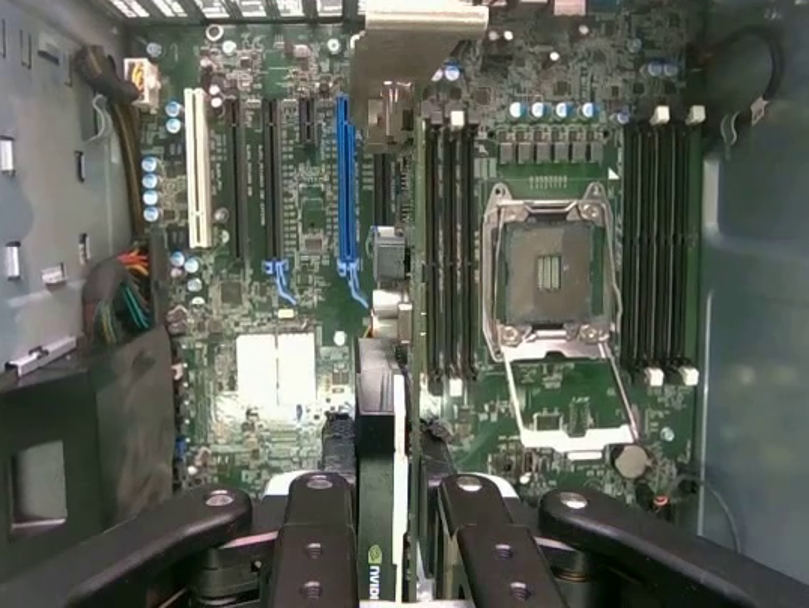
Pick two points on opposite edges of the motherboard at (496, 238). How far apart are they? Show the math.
Actual span ≈ 31.3 cm
Endpoints: (152, 233), (697, 241)
Apparent span = √((697 − 152)² + (241 − 233)²) = 545 px
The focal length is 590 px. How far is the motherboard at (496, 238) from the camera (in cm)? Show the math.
Distance = focal length × actual span / apparent span = 590 × 31.3 / 545 = 33.9 cm
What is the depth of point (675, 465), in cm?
35.6
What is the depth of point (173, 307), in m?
0.338
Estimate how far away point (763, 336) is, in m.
0.298
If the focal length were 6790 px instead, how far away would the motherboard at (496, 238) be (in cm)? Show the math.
Distance = focal length × actual span / apparent span = 6790 × 31.3 / 545 = 390.0 cm
